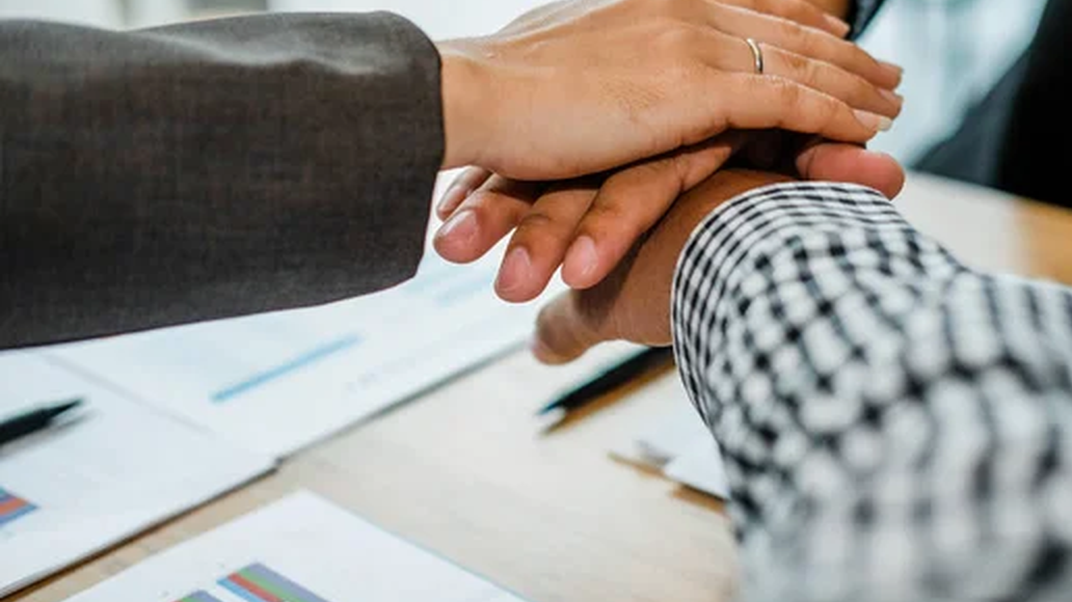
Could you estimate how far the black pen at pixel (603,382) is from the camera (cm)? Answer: Somewhere near 88.6 cm.
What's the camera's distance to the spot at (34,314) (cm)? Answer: That's 69.1 cm.
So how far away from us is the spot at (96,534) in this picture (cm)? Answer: The camera is 77.8 cm from the spot at (96,534).
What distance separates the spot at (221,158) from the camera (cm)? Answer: Its depth is about 69.8 cm.
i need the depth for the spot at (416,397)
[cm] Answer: Looks like 88.2 cm.
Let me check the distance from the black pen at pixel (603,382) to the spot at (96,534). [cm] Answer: About 23.0 cm.
